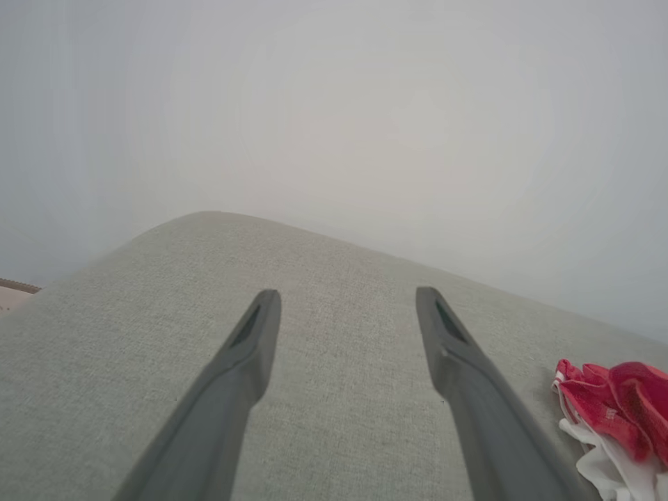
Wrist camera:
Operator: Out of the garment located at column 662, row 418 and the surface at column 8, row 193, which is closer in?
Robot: the garment located at column 662, row 418
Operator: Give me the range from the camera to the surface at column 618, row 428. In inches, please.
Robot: about 8.7 in
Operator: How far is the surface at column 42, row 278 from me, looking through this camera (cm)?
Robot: about 78.7 cm
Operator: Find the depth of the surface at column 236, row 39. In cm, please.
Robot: about 55.8 cm
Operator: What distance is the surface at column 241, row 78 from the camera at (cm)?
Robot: about 58.7 cm
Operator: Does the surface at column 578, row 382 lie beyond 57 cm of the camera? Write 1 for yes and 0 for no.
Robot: 0
